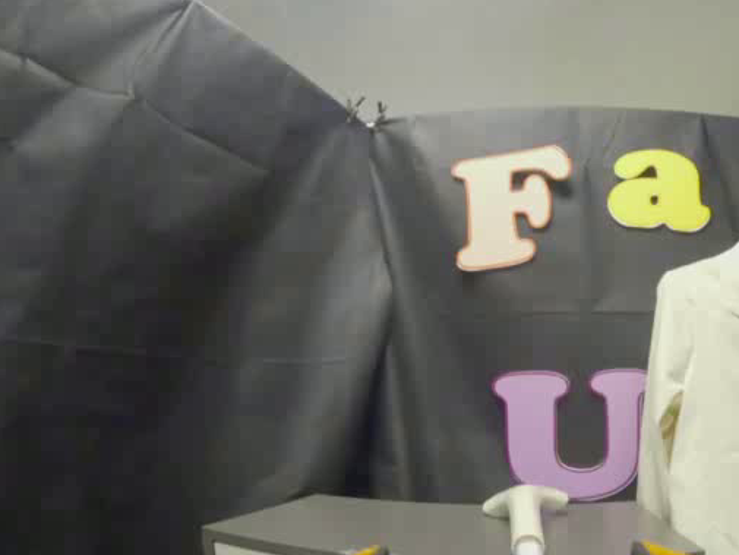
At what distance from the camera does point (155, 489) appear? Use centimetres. It's roughly 55.9cm from the lens.
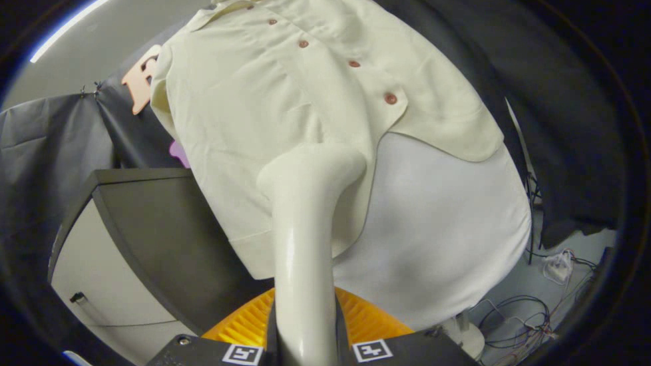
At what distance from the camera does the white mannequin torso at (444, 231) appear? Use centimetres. It's roughly 22.9cm from the lens.
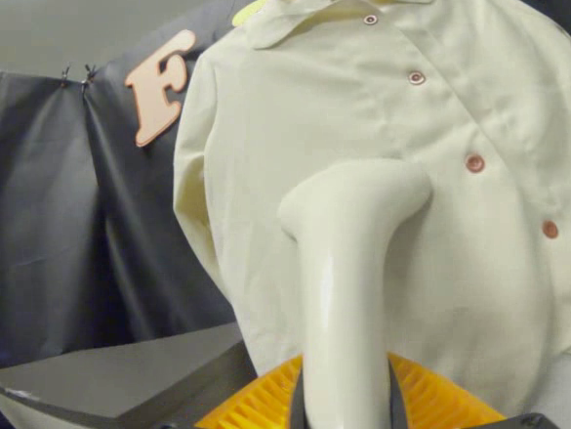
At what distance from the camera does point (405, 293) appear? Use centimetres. It's roughly 20.1cm from the lens.
